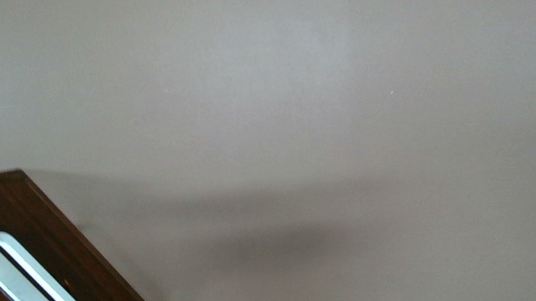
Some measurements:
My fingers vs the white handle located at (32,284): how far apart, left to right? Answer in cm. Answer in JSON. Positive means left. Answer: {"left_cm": 27.6}
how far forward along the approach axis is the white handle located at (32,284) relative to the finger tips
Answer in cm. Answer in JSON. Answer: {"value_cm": 23.9}
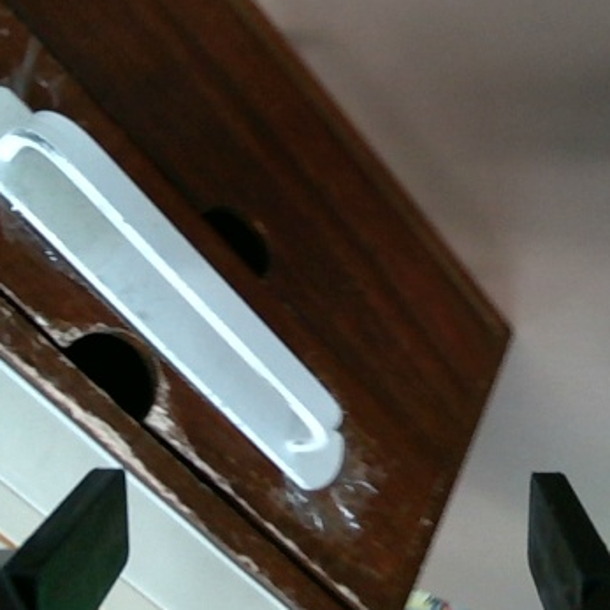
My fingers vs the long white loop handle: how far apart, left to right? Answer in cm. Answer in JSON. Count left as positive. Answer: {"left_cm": 7.8}
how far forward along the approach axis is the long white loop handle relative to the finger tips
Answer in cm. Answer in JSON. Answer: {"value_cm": 10.4}
